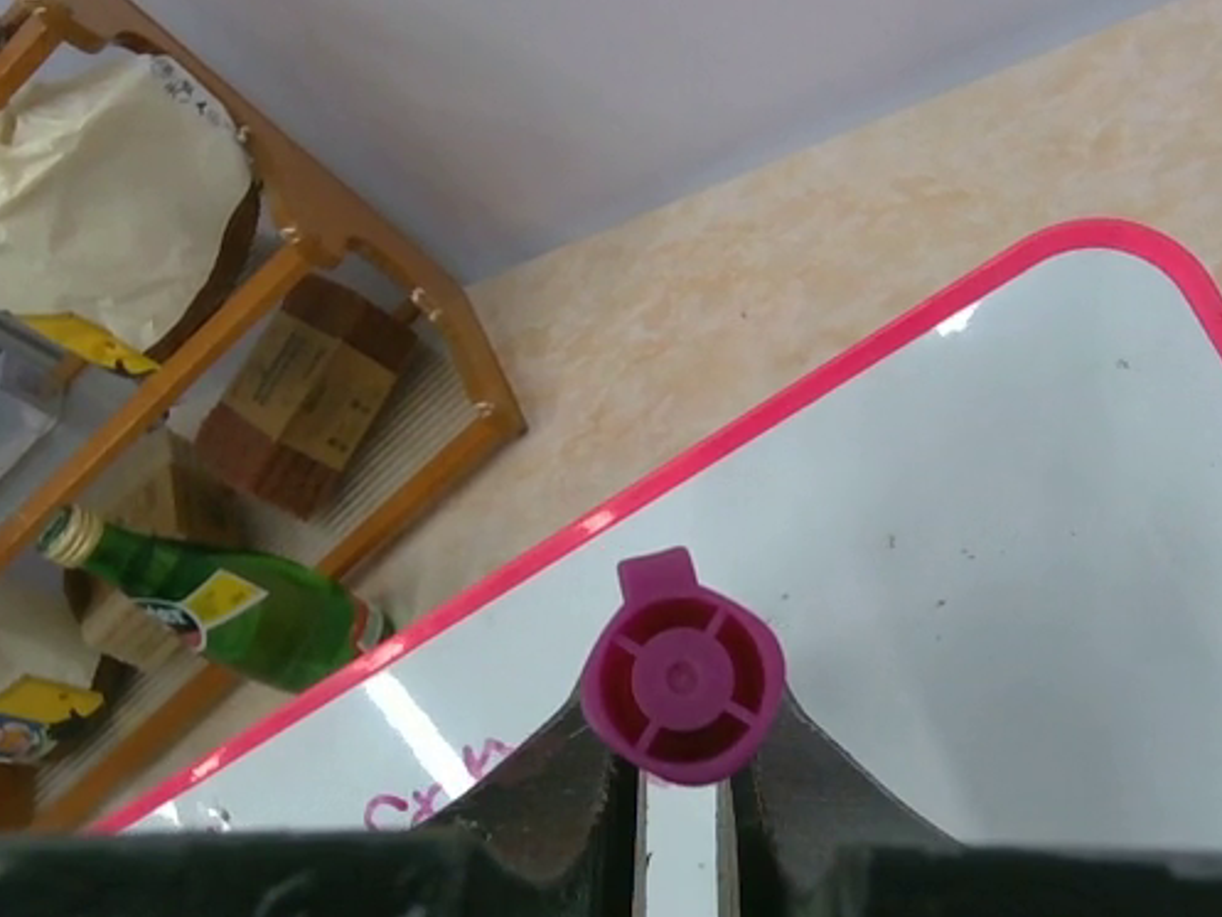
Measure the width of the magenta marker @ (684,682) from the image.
0.017 metres
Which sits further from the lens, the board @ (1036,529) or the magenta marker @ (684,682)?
the board
